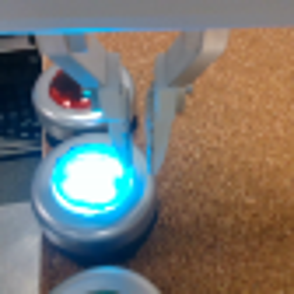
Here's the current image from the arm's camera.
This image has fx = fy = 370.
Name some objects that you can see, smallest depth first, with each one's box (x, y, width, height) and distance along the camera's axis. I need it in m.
round silver button light: [32, 133, 126, 126]; 0.187 m
round silver button light: [32, 66, 101, 74]; 0.235 m
black keyboard: [0, 49, 42, 109]; 1.853 m

